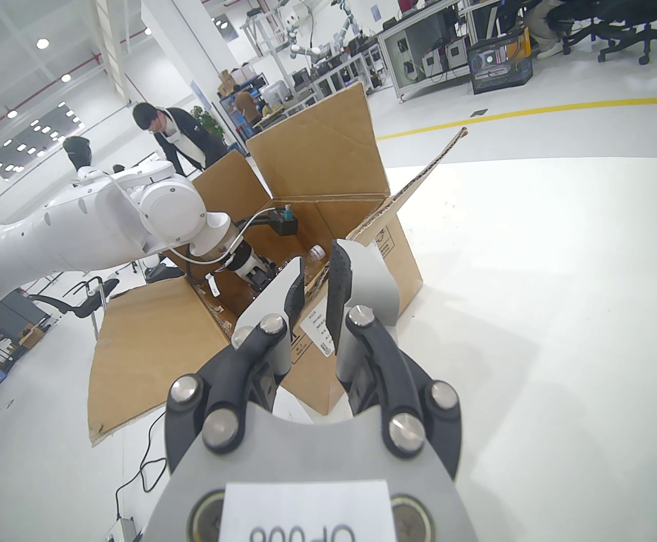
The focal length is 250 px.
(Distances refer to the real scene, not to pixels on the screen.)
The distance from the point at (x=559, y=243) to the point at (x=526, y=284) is 8.2 cm.
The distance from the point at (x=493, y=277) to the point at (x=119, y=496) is 185.3 cm.
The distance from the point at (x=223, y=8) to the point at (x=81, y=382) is 723.6 cm.
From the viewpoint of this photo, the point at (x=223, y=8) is 487.7 cm away.
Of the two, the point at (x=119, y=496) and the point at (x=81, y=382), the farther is the point at (x=81, y=382).
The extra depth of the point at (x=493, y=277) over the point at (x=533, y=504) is 15.6 cm.
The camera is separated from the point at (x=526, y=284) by 30.0 cm.
